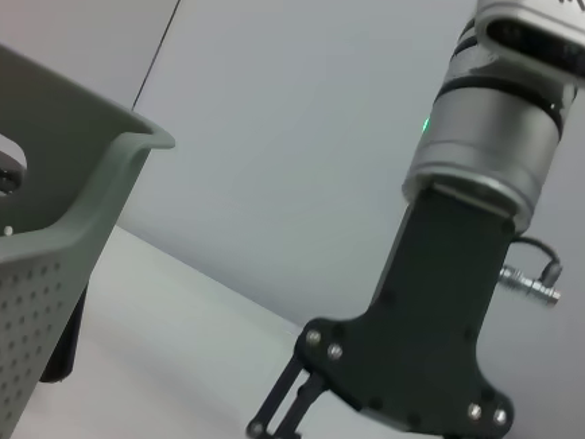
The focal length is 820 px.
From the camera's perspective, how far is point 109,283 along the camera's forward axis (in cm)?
73.4

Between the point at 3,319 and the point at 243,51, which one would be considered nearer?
the point at 3,319

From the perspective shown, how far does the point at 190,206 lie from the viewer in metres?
0.947

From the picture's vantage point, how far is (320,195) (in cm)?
91.6

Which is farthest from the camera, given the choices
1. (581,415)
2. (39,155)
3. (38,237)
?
(581,415)

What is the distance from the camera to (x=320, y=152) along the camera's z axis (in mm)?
913

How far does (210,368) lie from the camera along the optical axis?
65.4 centimetres

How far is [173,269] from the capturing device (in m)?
0.862

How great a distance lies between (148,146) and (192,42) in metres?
0.661

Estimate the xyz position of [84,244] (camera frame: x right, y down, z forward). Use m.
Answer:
(-0.075, 0.009, 0.293)

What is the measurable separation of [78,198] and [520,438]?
727mm

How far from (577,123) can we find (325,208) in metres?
0.274

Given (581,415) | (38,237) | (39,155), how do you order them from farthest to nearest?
(581,415)
(39,155)
(38,237)

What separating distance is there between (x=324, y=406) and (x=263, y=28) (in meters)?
0.435

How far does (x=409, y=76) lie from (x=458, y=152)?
556mm

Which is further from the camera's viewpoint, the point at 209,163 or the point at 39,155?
the point at 209,163

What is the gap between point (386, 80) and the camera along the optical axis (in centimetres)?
89.4

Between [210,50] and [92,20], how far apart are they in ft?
0.565

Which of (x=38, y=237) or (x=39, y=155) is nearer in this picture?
(x=38, y=237)

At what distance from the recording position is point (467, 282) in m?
0.342

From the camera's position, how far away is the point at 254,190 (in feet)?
3.054

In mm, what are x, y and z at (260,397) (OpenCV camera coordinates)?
(-25, 141, 643)

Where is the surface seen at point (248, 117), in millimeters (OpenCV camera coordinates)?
(-49, -114, 926)
